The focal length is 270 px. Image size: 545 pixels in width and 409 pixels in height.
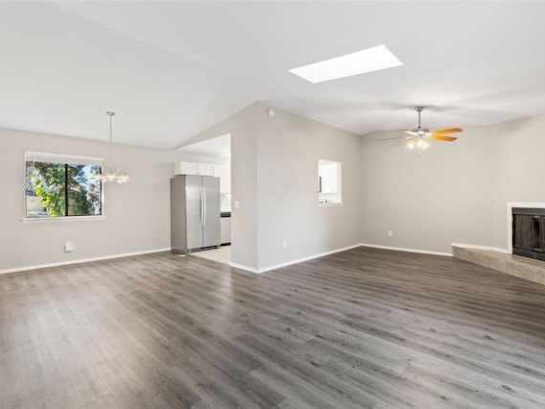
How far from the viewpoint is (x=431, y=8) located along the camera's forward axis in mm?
2286

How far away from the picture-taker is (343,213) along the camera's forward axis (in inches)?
270

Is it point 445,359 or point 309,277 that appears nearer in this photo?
point 445,359

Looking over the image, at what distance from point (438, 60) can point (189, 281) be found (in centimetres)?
451

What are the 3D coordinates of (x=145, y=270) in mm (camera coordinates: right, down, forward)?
(-2373, 1230, 5160)

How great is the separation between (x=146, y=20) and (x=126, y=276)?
384 cm

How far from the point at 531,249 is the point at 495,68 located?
3542 mm

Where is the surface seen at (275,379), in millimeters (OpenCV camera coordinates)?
(26, 1258, 1970)

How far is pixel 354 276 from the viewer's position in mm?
4601

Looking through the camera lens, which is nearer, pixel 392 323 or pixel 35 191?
pixel 392 323

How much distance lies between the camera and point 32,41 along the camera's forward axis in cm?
304

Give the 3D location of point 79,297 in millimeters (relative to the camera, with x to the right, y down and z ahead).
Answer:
(-2623, 1259, 3758)

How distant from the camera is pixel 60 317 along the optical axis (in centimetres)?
312

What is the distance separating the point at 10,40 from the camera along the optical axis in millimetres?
2986

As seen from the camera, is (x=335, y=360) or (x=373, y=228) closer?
(x=335, y=360)

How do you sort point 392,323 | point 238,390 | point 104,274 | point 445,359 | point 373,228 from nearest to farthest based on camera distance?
1. point 238,390
2. point 445,359
3. point 392,323
4. point 104,274
5. point 373,228

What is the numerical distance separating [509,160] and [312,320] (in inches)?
207

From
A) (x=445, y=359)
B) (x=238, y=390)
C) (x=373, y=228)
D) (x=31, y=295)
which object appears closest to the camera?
(x=238, y=390)

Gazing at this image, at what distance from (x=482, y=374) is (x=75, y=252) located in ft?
22.4

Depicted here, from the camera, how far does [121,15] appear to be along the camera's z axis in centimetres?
273

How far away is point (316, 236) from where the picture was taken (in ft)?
19.8

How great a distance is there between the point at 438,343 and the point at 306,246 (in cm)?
347

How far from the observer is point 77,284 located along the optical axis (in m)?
4.33
